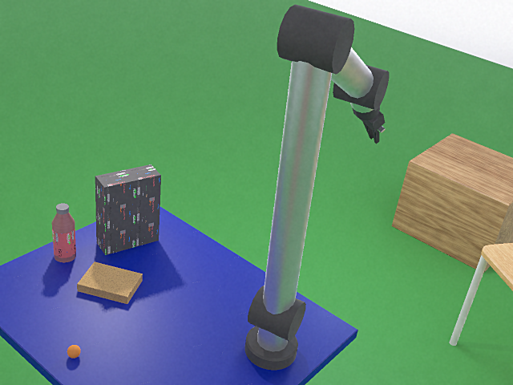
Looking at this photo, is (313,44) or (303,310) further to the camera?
(303,310)

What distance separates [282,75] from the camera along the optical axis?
15.479 feet

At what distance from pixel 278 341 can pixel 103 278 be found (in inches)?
18.46

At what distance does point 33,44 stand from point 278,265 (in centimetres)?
396.5

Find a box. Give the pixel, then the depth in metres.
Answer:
(110, 282), 1.578 metres

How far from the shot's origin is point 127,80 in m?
4.337

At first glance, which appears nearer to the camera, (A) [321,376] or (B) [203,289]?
(B) [203,289]

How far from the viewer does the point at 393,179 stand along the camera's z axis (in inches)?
141.97

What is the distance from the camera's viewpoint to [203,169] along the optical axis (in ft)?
11.363

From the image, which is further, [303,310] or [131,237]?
[131,237]

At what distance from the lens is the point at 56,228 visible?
160.6 centimetres

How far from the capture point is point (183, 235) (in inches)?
71.39

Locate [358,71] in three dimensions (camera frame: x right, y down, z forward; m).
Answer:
(0.195, -0.231, 1.248)

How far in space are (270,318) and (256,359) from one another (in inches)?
4.61

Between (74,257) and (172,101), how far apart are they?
2576 millimetres

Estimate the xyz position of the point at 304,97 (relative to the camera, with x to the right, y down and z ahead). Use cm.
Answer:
(8.0, -15.8, 108.2)

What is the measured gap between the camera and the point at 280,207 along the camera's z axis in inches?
48.10

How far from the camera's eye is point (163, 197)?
125.67 inches
